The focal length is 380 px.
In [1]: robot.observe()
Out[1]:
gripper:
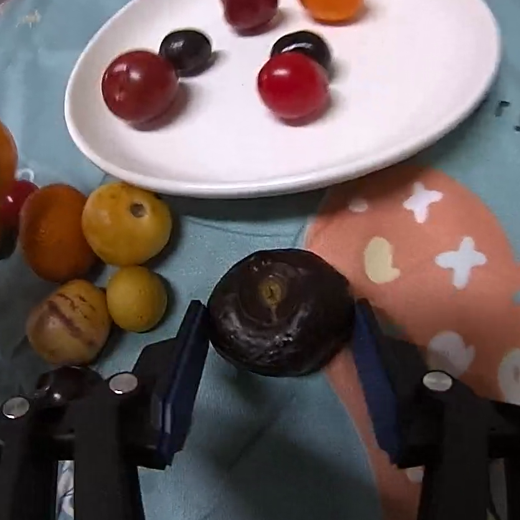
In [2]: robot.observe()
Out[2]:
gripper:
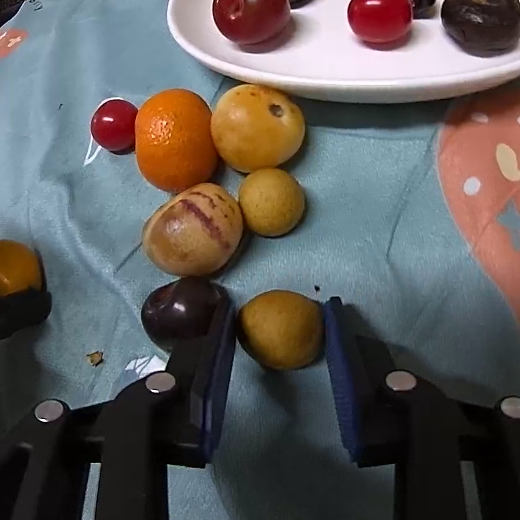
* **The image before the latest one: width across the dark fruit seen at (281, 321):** 45 millimeters.
